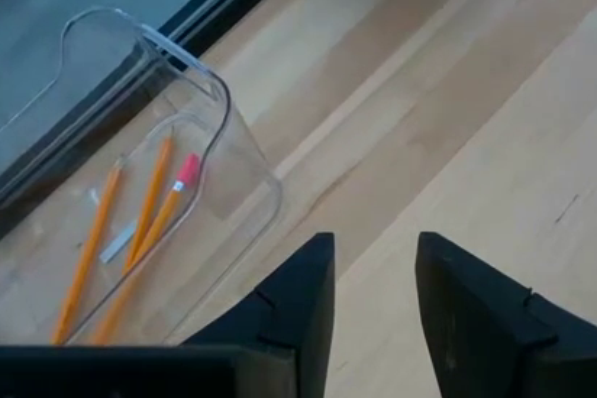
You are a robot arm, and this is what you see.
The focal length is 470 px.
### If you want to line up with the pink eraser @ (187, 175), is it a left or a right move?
left

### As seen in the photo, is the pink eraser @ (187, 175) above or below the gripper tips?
above

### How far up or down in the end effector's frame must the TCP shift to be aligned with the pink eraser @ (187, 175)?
6.5 centimetres down

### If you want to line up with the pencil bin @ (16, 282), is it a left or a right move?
left

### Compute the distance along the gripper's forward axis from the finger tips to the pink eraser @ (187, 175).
24.8 centimetres

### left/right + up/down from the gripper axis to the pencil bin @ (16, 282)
25.9 centimetres left and 14.5 centimetres down

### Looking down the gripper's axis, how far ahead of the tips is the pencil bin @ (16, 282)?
22.0 centimetres

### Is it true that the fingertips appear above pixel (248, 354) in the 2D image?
yes

